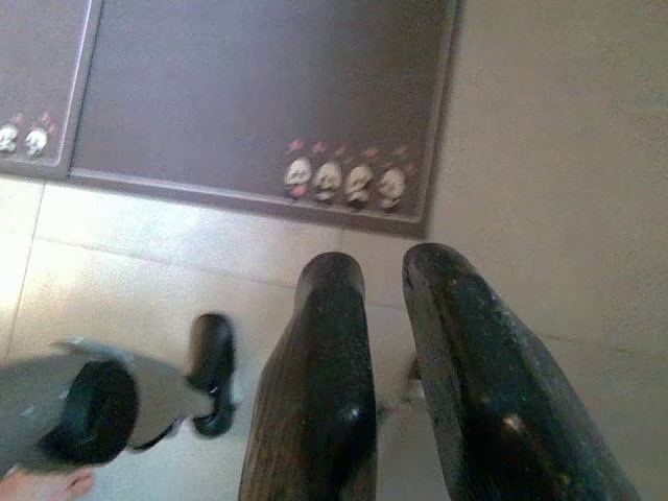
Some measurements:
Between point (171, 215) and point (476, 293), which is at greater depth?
Point (171, 215)
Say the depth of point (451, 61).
~0.625 meters
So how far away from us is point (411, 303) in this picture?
~0.096 meters
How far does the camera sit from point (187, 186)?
~0.684 meters
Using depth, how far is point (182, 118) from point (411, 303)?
~0.682 meters
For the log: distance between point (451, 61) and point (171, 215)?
~0.501 meters
